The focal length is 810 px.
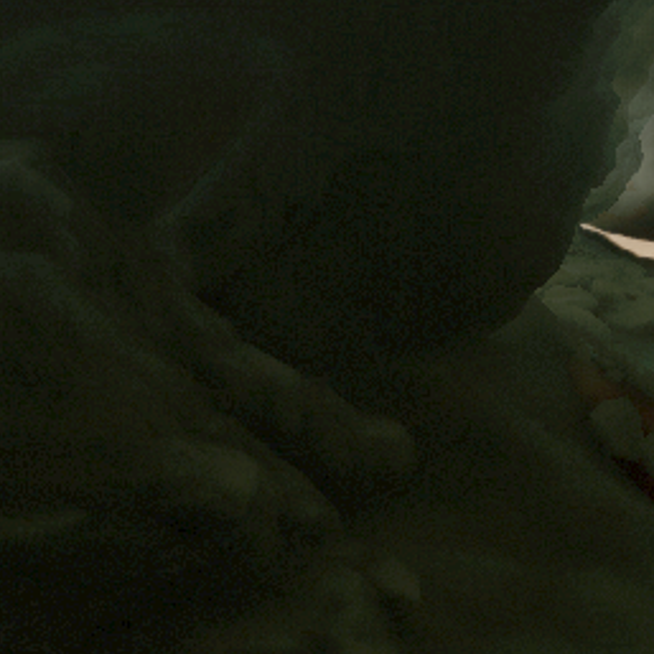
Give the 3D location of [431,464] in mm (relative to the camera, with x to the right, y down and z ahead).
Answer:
(1547, 1987, 12184)

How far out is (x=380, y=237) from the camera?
41.7 feet

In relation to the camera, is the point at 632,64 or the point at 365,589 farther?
the point at 632,64

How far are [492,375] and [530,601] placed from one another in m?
3.88

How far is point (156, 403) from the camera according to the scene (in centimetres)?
929

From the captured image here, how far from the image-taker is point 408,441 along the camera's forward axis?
11857mm

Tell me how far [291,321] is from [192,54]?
4.16 m

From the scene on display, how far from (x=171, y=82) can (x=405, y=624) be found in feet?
25.2

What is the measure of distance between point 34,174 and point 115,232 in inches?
70.1

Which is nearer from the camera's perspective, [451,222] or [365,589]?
[365,589]

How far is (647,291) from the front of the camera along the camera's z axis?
93.4ft

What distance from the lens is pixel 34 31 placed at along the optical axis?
449 inches

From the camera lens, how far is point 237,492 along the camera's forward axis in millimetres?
8684

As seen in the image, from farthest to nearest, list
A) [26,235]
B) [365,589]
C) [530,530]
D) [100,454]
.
[530,530] → [365,589] → [26,235] → [100,454]

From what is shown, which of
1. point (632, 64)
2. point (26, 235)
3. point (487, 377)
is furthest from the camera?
point (632, 64)

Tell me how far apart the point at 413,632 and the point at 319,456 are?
8.38ft

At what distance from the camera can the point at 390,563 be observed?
10.6 metres

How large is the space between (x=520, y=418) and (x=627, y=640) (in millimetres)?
3549

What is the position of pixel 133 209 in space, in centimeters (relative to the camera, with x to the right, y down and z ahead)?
(-267, -165, 1119)

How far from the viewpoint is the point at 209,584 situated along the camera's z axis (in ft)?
29.1

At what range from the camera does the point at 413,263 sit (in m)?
13.1

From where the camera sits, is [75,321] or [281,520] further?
[281,520]

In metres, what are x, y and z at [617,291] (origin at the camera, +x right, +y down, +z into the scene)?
(8.69, -1.14, 24.26)
